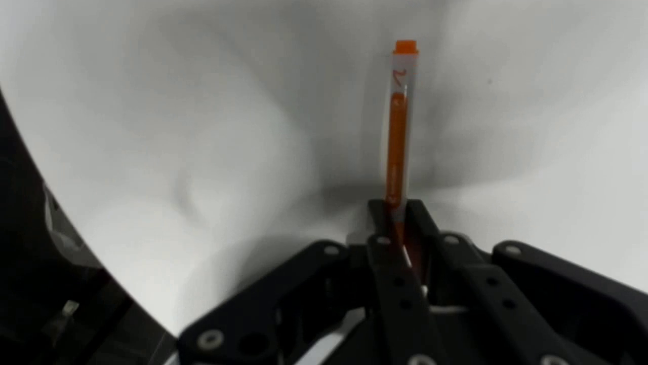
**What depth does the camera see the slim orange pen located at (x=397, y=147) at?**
15.6 cm

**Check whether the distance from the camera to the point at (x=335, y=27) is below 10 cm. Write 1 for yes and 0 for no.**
0

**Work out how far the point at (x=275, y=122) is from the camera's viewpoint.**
19.3 cm

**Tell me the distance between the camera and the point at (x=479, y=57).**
16.8 cm

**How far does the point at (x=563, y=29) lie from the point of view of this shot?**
15.9 cm

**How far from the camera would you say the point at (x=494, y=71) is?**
17.0 cm

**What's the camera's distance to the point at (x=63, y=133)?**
20.9 cm

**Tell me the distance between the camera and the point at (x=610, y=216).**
19.7 cm

